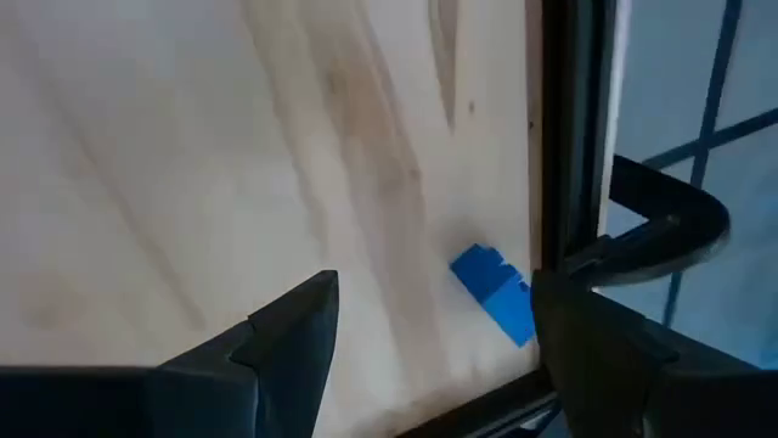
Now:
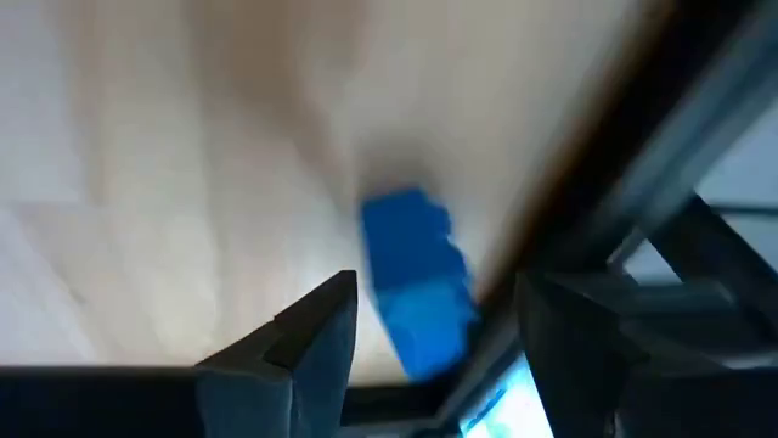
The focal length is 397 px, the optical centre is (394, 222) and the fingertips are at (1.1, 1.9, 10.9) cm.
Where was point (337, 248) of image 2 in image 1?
[451, 299]
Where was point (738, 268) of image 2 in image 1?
[678, 198]
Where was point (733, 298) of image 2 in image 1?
[679, 221]
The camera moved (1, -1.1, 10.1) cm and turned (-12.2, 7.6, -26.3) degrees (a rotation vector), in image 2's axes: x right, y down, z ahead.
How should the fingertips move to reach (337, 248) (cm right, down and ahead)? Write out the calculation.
In image 1: (451, 299)
Lens distortion: small
Corrected for the turn = (451, 299) rotated by (12.2, -7.6, 26.3) degrees = (379, 221)
Disparity in x = 379 − 337 = 42 px
Pixels from centre = 379 − 394 = -15 px
Depth = (focal length × move right − pixels from centre × move ahead) ÷ disparity = (397 × 1 − (-15) × 10.1) ÷ 42 = (397 − (-151.5)) ÷ 42 = 548.5 ÷ 42 = 13.1 cm
Right of the camera = (x − centre x) × depth ÷ focal length = (337 − 394) × 13.1 ÷ 397 = -1.9 cm
Down from the camera = (y − centre y) × depth ÷ focal length = (248 − 222) × 13.1 ÷ 397 = 0.9 cm
Offset = (right, down, depth) − fingertips = (-1.9, 0.9, 13.1) − (1.1, 1.9, 10.9) = (-3.0, -1.0, 2.2) cm
Would closing now pinch that exact spot? no
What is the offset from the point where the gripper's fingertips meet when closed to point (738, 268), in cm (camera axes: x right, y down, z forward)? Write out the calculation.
In image 1: (678, 198)
Lens distortion: small
Corrected for the turn = (678, 198) rotated by (12.2, -7.6, 26.3) degrees = (608, 228)
Disparity in x = 608 − 738 = -130 px
Pixels from centre = 608 − 394 = 214 px
Depth = (focal length × move right − pixels from centre × move ahead) ÷ disparity = (397 × 1 − 214 × 10.1) ÷ (-130) = (397 − 2161.4) ÷ (-130) = -1764.4 ÷ (-130) = 13.6 cm
Right of the camera ≈ 12.0 cm
Down from the camera ≈ 1.6 cm
Offset = (right, down, depth) − fingertips = (12.0, 1.6, 13.6) − (1.1, 1.9, 10.9) = (10.9, -0.3, 2.7) cm
Would closing now pinch that exact spot? no
